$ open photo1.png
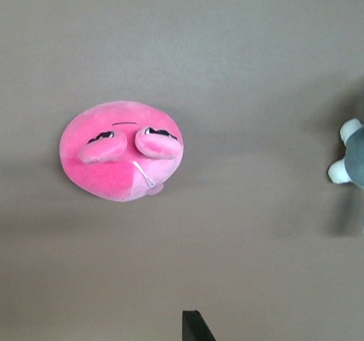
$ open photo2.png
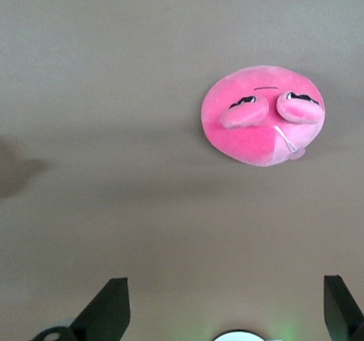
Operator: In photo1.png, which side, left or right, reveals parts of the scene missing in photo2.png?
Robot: right
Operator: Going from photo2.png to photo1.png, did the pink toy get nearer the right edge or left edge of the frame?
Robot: left edge
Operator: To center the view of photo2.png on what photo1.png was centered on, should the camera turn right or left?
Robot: right
